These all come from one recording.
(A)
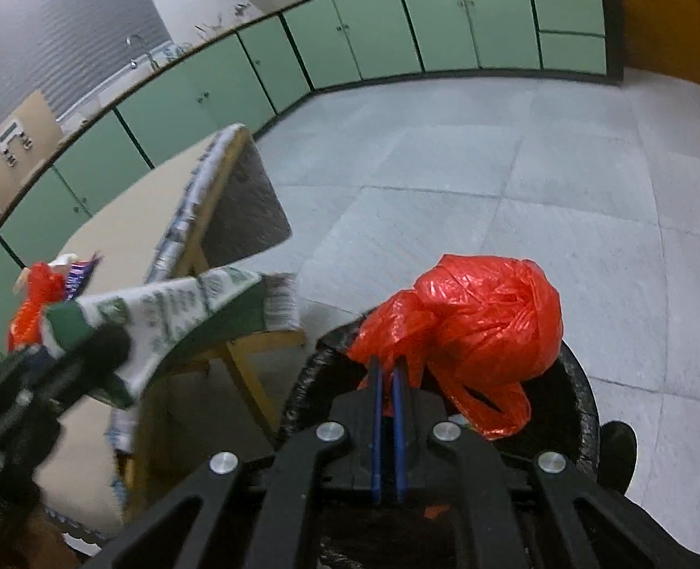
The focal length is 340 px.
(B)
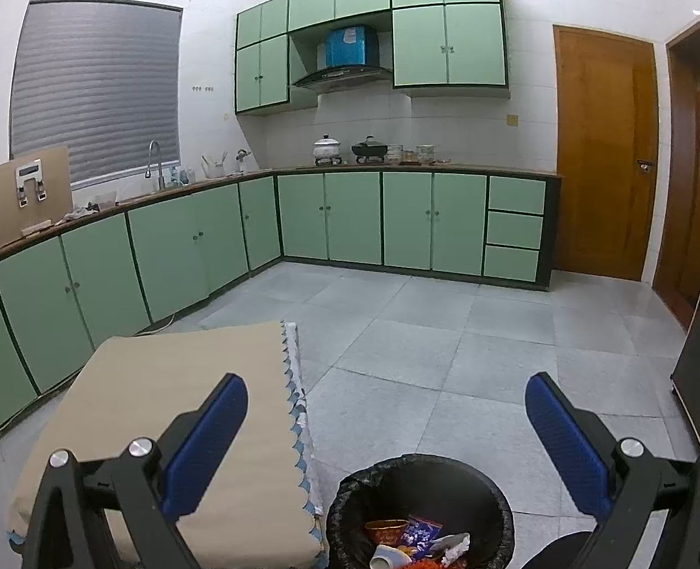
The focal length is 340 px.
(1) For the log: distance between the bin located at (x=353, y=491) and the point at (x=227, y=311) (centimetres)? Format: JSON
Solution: {"value_cm": 167.8}
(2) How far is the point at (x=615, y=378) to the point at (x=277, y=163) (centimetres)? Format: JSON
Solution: {"value_cm": 320.1}
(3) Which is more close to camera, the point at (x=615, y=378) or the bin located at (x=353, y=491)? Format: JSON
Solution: {"value": "bin located at (x=353, y=491)"}
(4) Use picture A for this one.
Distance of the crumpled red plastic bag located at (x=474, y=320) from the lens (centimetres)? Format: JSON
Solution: {"value_cm": 9.5}
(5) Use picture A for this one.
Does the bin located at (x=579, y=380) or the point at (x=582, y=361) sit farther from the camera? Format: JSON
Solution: {"value": "point at (x=582, y=361)"}
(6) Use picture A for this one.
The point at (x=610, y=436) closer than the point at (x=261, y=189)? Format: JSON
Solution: {"value": true}
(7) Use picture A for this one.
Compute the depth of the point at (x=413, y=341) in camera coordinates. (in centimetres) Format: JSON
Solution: {"value_cm": 10.4}
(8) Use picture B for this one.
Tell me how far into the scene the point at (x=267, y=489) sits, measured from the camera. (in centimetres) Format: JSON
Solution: {"value_cm": 37.8}
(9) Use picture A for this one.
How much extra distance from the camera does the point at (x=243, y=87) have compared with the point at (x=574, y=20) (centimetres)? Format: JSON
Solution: {"value_cm": 83.8}
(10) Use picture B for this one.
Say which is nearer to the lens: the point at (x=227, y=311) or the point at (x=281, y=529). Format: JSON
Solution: {"value": "point at (x=281, y=529)"}
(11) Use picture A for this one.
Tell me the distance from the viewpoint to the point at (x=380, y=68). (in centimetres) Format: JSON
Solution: {"value_cm": 185.6}
